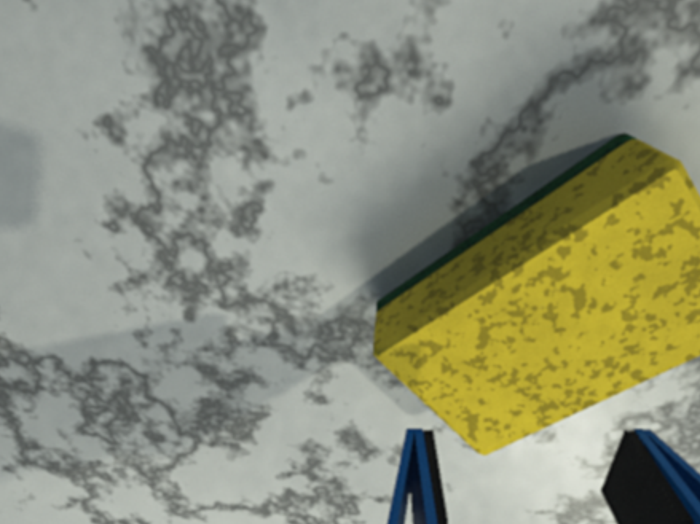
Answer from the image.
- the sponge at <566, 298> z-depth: 0.120 m.
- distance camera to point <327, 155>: 0.138 m.
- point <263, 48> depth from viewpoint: 0.125 m.
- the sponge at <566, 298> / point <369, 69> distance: 0.083 m.
